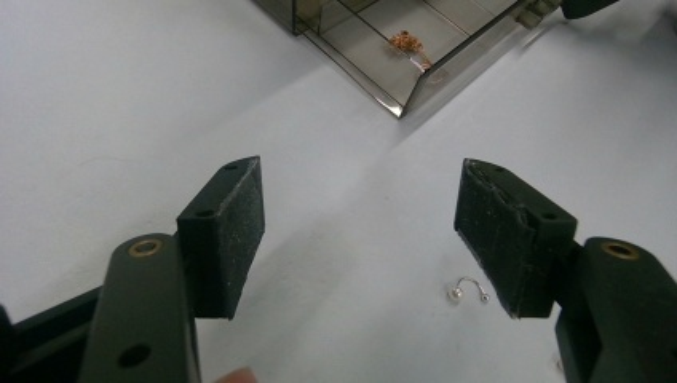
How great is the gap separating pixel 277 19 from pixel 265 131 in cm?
7.2

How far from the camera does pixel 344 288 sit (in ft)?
0.43

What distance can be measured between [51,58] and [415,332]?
20.7cm

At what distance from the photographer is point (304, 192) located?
0.485ft

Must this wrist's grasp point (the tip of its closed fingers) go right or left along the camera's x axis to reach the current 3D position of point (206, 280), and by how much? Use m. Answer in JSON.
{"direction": "left", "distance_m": 0.033}

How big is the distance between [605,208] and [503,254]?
11.7 centimetres

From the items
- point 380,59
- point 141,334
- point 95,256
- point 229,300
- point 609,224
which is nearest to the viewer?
point 141,334

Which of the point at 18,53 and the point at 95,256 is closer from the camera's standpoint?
the point at 95,256

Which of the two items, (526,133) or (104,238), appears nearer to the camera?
(104,238)

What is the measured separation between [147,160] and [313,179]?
7.1 centimetres

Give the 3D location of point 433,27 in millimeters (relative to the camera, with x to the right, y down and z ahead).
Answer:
(56, -97, 204)

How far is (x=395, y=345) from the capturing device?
12.4 centimetres

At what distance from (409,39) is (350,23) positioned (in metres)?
0.04

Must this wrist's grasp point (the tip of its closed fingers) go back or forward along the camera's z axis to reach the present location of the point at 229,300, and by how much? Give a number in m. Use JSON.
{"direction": "back", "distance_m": 0.030}

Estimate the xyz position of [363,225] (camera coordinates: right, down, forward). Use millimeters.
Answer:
(10, 14, 144)

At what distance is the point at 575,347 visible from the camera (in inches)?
2.41

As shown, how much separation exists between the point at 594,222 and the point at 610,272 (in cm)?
11.6

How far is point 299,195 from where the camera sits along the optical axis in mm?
147

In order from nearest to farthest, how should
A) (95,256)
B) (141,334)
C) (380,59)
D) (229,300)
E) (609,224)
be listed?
(141,334) → (229,300) → (95,256) → (609,224) → (380,59)

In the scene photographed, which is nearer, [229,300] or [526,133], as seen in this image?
[229,300]

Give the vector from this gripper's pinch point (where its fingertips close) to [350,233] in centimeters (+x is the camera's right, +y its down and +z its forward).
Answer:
(0.0, 2.2, 3.4)

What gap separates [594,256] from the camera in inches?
2.59

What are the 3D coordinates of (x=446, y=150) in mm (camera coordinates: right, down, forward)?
(51, -20, 165)

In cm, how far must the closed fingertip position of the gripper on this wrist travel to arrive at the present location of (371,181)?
4.7

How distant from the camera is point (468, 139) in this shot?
0.17m

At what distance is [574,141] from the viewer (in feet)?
0.58

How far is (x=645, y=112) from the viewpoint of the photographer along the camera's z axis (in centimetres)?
19.1
